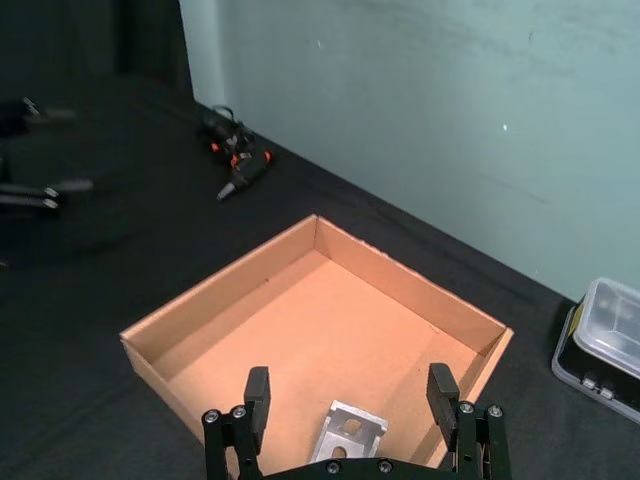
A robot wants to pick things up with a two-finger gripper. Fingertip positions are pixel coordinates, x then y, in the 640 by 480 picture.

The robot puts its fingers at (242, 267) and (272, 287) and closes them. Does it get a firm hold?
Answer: Yes

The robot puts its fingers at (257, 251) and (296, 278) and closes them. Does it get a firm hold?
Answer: Yes

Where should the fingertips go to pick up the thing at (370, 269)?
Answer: [[192, 464], [225, 428]]

